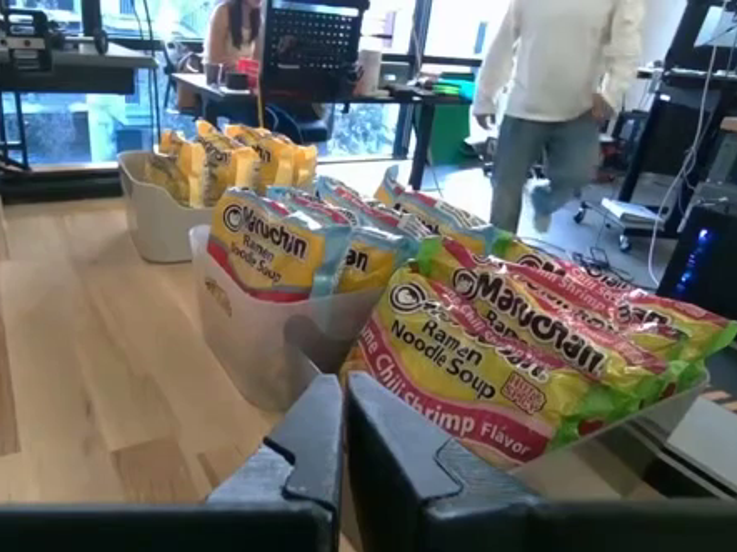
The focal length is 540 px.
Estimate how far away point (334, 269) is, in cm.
33.3
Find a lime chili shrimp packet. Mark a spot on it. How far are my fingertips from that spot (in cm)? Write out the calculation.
Where the fingertips would meet: at (347, 394), depth: about 10.9 cm
Lime chili shrimp packet: at (502, 392), depth: about 24.1 cm
Ahead = object depth - fingertip depth = 24.1 - 10.9 = 13.2 cm
Right of the fingertips: about 8.2 cm
Down from the fingertips: about 2.2 cm
Distance = sqrt(ahead^2 + right^2 + down^2) = sqrt(13.2^2 + 8.2^2 + 2.2^2) = 15.7 cm
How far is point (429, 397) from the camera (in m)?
0.26
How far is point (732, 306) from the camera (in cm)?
245.1
